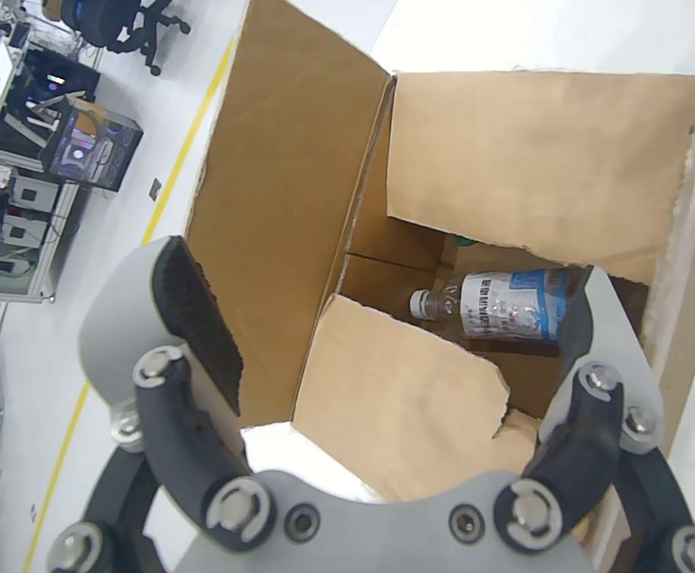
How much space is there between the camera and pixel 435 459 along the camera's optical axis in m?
0.255

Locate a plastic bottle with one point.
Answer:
(499, 302)

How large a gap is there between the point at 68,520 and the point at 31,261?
186.5 centimetres

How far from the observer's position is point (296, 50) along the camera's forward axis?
25.3cm

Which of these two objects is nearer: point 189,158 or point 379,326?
point 379,326

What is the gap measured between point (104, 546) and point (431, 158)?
10.79 inches

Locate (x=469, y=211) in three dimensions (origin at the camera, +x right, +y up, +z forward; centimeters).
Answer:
(8.7, 5.3, 26.7)

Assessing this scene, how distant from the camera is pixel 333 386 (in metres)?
0.315

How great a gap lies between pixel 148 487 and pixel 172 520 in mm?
2184

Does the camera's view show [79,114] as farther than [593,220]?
Yes

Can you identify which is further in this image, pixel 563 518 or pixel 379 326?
pixel 379 326

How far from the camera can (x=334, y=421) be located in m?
0.315

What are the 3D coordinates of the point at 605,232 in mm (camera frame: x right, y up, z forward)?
(151, 31, 209)

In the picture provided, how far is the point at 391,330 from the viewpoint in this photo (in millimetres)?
282

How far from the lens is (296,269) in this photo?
0.303 m

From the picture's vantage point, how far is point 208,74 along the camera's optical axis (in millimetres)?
2087

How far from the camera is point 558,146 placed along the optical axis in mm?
220

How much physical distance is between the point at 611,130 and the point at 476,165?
85 mm
